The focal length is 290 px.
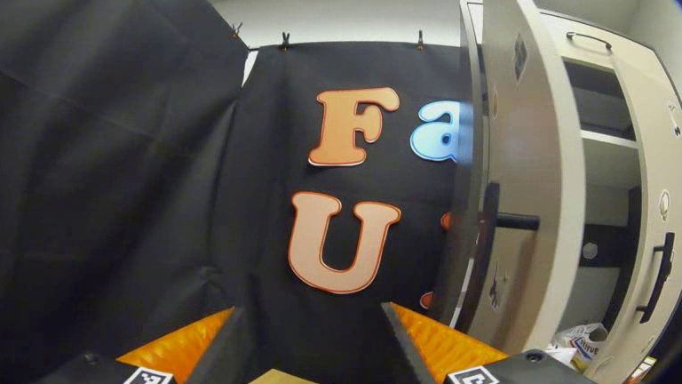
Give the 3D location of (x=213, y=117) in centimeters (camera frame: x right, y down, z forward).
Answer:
(-40.2, -26.7, 80.8)

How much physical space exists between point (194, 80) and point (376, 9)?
4.117ft

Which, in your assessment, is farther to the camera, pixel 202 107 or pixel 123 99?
pixel 202 107

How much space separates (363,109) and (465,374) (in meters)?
0.79

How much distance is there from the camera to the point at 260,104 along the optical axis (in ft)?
2.76

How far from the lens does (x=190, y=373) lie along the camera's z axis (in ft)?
0.23

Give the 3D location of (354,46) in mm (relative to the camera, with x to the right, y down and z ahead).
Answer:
(56, -533, 813)

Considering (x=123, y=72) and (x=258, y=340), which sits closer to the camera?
(x=123, y=72)

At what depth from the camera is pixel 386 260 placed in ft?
2.42

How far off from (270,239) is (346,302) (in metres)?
0.31

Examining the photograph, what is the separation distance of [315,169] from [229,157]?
29.1cm

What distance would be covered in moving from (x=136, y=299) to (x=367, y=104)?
34.73 inches

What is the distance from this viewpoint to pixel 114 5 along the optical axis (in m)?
0.34

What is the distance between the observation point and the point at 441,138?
2.400ft

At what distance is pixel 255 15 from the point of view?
152.3 cm

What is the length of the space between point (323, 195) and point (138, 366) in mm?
725

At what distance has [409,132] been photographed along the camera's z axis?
741 millimetres

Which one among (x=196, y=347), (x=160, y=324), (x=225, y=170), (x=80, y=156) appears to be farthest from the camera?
(x=225, y=170)

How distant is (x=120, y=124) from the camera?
1.550 ft

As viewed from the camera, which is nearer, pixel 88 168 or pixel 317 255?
pixel 88 168

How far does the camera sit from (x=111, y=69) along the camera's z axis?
0.41m

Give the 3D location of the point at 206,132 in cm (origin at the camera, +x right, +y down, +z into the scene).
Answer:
(-41.6, -21.0, 79.3)

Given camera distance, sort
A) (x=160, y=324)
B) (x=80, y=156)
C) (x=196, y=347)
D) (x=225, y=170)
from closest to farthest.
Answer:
(x=196, y=347), (x=80, y=156), (x=160, y=324), (x=225, y=170)
